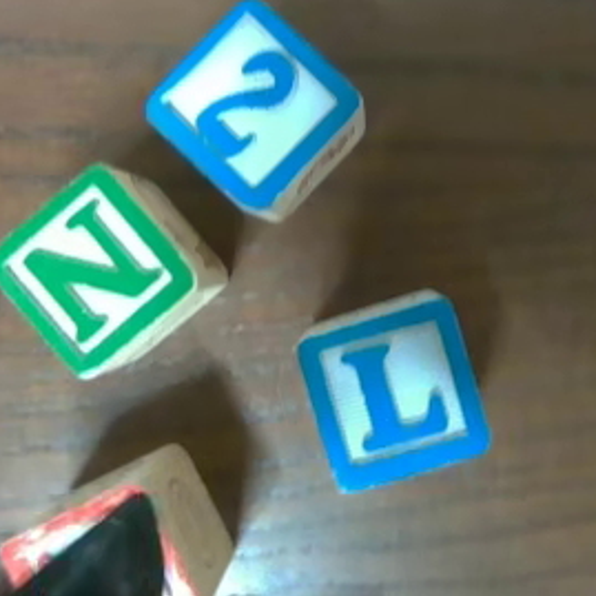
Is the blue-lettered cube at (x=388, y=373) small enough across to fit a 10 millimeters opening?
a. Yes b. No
b
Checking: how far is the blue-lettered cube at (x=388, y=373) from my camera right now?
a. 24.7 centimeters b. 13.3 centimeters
b
